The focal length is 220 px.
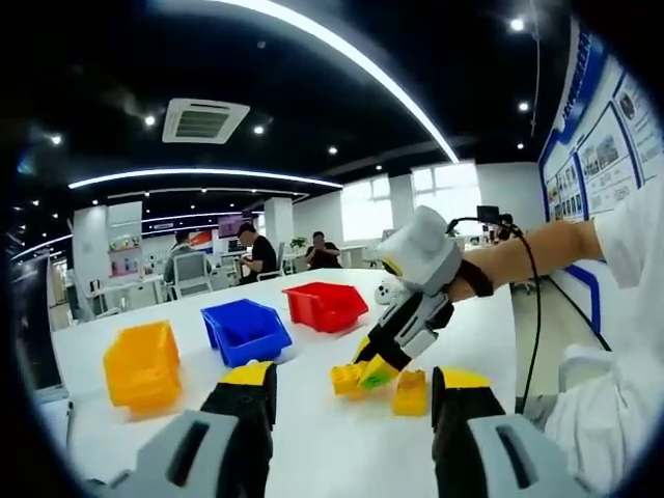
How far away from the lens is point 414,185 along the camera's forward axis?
4660 mm

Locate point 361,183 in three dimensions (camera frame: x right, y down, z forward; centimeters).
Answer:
(38.1, -220.1, 547.3)

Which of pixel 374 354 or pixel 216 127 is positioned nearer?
pixel 374 354

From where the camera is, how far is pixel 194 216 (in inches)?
198.99

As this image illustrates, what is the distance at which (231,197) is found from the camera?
210.25 inches

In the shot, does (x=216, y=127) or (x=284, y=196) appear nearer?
(x=216, y=127)

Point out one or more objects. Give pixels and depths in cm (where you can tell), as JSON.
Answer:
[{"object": "yellow bin", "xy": [142, 363]}, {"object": "blue bin", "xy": [247, 330], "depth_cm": 41.1}, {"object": "white table", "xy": [311, 436], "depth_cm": 16.8}, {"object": "red bin", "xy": [326, 305]}, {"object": "loose yellow block", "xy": [410, 391], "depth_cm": 19.9}]

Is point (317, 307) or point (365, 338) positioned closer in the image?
point (365, 338)

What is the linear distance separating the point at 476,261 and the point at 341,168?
4.977 metres

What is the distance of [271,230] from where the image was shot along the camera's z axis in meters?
5.749

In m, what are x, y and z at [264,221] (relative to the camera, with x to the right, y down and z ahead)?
(-2.414, -1.319, 5.973)

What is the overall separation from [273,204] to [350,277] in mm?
5269

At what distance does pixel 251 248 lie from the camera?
8.100 feet

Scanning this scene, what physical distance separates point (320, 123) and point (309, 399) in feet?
11.456

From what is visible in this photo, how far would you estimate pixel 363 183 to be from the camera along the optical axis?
5454mm

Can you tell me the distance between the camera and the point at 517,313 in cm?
211.4

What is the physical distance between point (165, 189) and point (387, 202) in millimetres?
5294

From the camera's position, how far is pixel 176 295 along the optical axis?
75.60 inches
